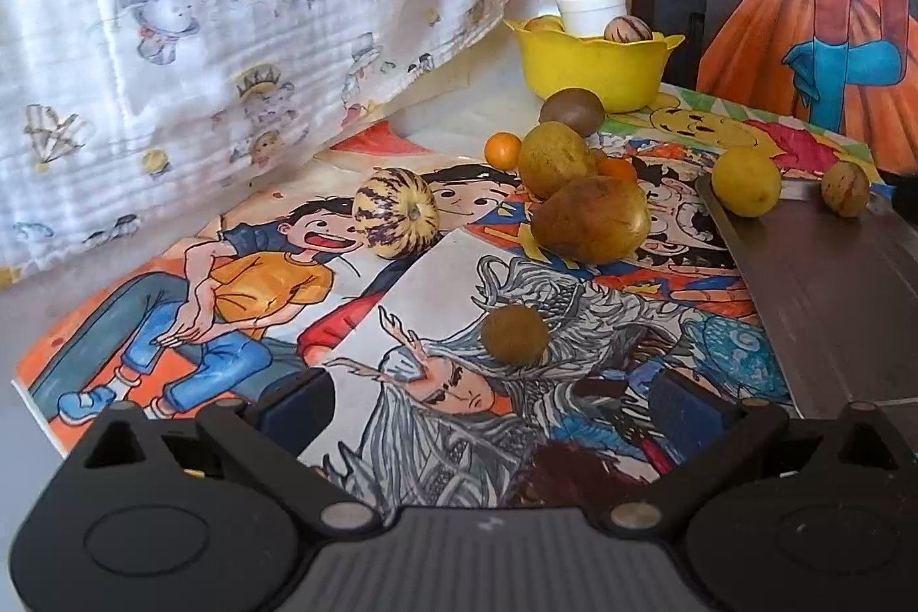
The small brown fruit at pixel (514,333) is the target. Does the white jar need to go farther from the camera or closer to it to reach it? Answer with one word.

closer

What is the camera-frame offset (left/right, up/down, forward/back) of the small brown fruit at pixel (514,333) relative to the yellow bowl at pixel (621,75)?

13.3cm to the left, 22.8cm down, 29.3cm back

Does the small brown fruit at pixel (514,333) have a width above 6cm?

no

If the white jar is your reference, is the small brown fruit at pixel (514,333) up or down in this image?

down

